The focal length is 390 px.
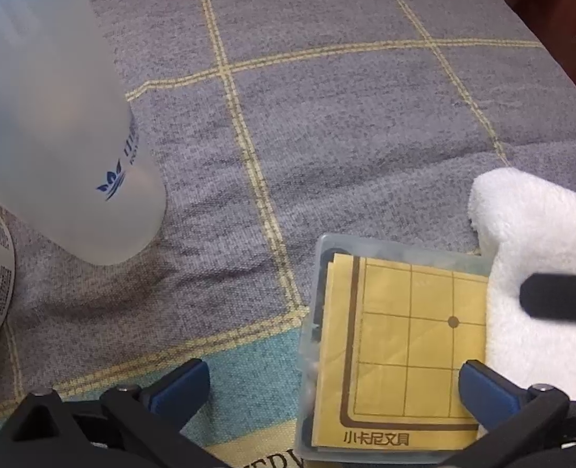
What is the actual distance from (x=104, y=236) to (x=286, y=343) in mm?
94

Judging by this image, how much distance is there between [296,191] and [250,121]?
5.3cm

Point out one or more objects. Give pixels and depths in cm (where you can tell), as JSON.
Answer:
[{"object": "folded white cloth", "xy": [562, 263], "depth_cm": 13.6}, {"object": "flat clear plastic case", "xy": [389, 353]}]

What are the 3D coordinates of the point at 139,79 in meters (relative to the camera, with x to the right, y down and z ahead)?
(-0.096, -0.099, 0.224)

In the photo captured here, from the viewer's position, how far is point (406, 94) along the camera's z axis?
230 millimetres

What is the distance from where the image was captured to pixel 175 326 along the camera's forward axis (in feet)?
0.553

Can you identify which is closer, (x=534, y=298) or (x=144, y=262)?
(x=534, y=298)

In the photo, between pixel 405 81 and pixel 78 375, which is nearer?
pixel 78 375

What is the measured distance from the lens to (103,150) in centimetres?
12.1

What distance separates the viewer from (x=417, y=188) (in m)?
0.203

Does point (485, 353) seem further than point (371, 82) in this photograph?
No

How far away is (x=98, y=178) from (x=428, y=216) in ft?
0.525

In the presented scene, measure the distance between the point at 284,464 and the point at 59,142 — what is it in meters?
0.155

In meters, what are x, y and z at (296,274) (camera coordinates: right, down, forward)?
(0.004, 0.019, 0.185)

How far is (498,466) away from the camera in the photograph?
0.057 m

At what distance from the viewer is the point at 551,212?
0.141 m

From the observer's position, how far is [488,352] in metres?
0.138

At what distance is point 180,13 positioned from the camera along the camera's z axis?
25.1cm
